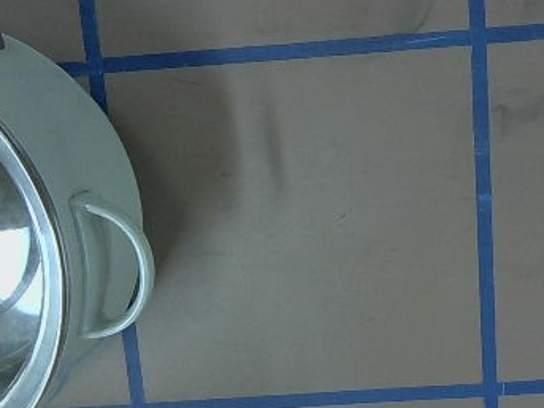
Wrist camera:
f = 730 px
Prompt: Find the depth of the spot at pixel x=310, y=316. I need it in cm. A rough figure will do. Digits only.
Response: 50

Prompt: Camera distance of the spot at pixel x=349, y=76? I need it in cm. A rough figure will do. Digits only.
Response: 46

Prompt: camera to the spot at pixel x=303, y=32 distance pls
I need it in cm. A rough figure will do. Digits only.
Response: 46

